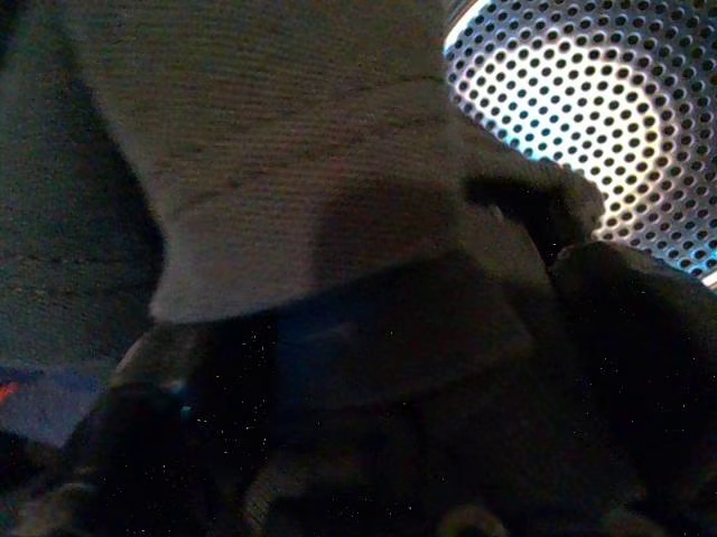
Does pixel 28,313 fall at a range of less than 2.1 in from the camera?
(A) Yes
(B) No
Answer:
B
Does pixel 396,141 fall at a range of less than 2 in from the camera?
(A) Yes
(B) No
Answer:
B
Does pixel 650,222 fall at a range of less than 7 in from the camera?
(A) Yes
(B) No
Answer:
B
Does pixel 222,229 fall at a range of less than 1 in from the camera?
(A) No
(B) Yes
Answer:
A
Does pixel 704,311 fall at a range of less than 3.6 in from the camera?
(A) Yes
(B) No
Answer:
A
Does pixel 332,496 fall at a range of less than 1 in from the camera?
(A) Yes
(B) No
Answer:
B
